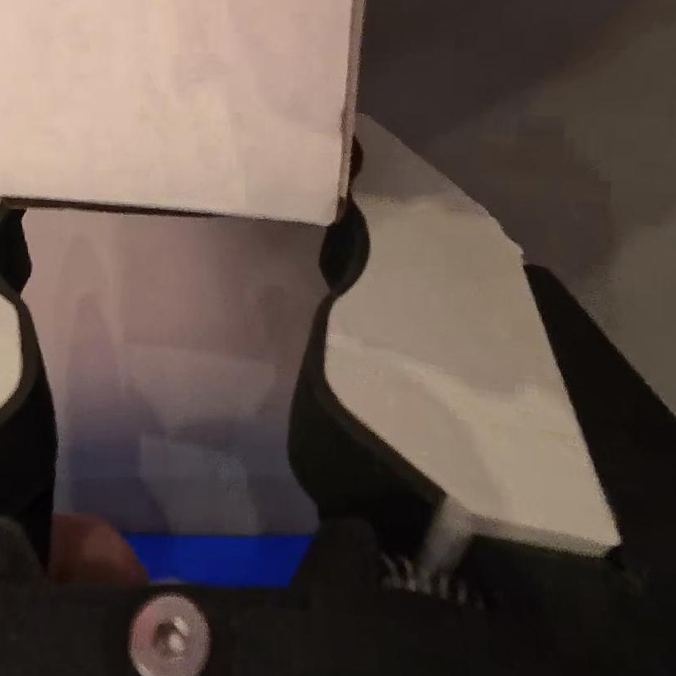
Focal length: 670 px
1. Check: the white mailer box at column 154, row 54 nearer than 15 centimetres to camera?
Yes
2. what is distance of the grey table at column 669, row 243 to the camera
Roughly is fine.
About 0.22 metres
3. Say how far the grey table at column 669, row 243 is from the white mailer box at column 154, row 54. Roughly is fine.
About 0.18 metres
